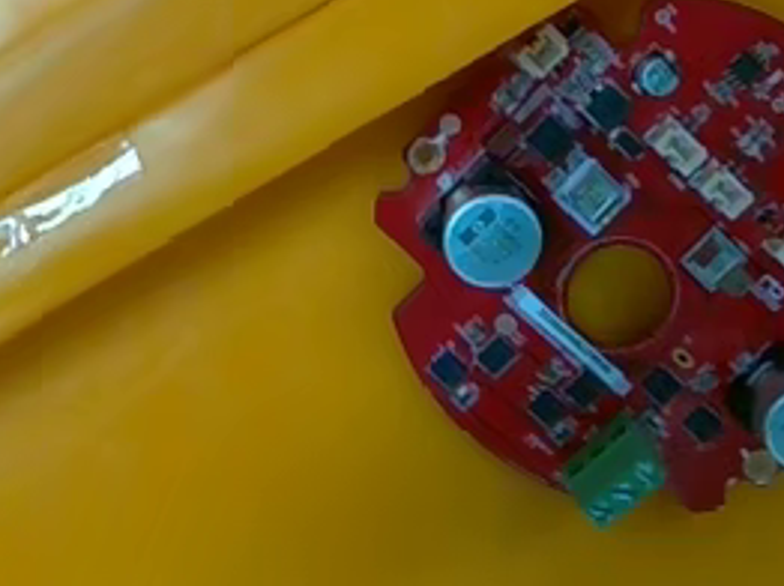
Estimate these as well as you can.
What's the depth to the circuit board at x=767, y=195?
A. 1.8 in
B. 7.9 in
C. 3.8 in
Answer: B
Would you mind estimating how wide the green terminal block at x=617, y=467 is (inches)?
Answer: 0.6 in
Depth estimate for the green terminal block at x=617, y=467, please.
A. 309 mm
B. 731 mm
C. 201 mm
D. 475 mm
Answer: C
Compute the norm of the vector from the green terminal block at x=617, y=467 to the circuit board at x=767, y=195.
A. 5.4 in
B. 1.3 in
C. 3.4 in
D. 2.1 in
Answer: D
